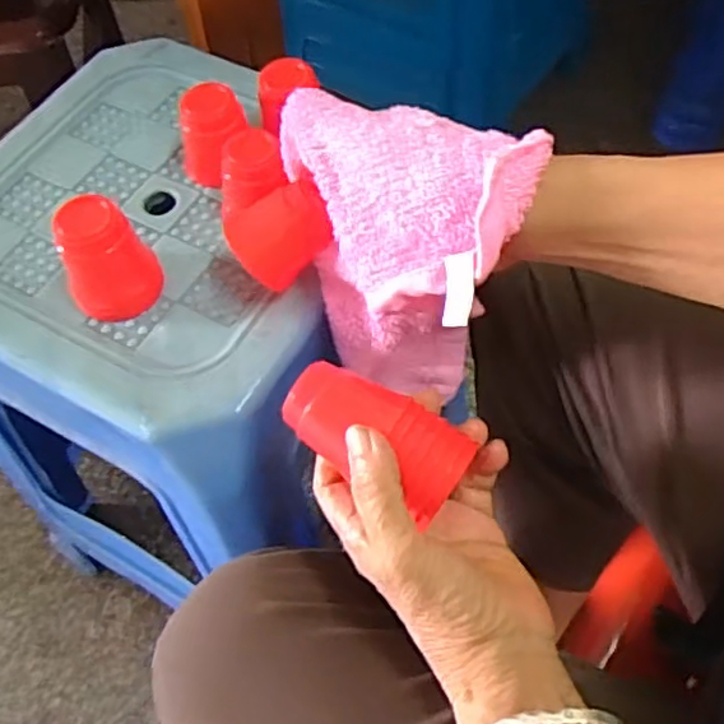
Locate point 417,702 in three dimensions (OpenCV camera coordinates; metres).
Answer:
(0.024, 0.150, 0.335)

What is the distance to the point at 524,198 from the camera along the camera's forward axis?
1.059ft

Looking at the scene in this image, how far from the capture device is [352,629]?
1.181 ft

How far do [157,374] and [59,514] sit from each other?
34.6 cm

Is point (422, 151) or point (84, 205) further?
point (84, 205)

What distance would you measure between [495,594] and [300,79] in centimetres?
33.2

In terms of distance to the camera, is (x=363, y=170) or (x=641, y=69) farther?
(x=641, y=69)

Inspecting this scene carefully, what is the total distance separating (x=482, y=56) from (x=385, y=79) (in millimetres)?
151

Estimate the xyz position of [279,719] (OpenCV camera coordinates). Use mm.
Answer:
(-36, 157, 334)

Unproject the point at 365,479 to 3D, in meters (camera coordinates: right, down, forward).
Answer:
(0.001, 0.051, 0.329)

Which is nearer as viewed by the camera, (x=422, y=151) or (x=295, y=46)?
(x=422, y=151)

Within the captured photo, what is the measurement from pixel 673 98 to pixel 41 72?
883 millimetres

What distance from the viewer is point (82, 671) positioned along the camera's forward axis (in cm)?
83.3

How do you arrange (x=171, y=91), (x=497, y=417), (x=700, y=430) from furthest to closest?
(x=171, y=91) > (x=497, y=417) > (x=700, y=430)

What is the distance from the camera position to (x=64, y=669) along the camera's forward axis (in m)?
0.83

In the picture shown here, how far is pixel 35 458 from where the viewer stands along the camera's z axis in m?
0.65

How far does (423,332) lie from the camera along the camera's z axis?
0.43 meters

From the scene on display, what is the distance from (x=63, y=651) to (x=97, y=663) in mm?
42

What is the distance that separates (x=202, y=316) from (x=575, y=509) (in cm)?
28.9

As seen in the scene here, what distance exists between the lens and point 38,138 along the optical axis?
0.53 meters

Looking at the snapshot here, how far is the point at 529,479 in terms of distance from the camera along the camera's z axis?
1.708 feet

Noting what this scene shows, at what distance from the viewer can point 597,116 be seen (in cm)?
127.4

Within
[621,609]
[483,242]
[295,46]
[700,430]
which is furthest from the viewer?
[295,46]
